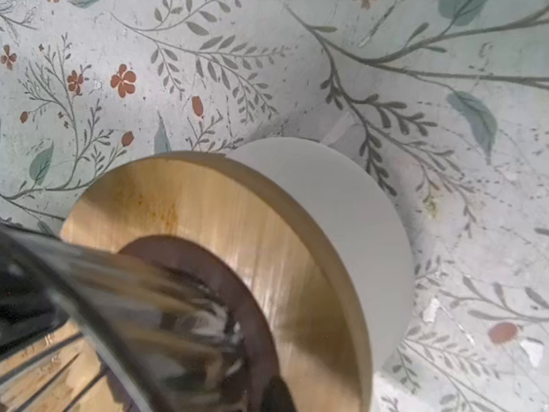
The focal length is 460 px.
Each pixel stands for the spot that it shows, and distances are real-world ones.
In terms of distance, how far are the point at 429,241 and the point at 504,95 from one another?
0.197ft

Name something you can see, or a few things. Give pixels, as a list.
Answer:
- white cup (351,223)

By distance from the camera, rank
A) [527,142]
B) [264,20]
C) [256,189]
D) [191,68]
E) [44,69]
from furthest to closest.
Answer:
1. [44,69]
2. [191,68]
3. [264,20]
4. [527,142]
5. [256,189]

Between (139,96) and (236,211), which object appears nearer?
(236,211)

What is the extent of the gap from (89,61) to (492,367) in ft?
0.770

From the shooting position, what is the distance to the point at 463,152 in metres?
0.179

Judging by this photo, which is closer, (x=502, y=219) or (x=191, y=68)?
(x=502, y=219)

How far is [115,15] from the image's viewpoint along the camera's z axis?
229 mm

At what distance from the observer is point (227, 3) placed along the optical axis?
0.203m

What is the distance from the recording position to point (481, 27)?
0.166 meters

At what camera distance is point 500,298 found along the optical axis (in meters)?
0.187

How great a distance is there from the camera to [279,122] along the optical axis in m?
0.206

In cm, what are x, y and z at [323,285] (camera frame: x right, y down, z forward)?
(1.0, 1.6, 10.6)

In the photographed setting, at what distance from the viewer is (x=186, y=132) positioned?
0.228 m

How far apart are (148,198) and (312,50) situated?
0.346 feet

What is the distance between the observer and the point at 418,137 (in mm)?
184

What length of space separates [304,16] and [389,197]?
0.080 m

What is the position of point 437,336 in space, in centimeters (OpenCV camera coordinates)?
(6.6, 4.8, 20.1)
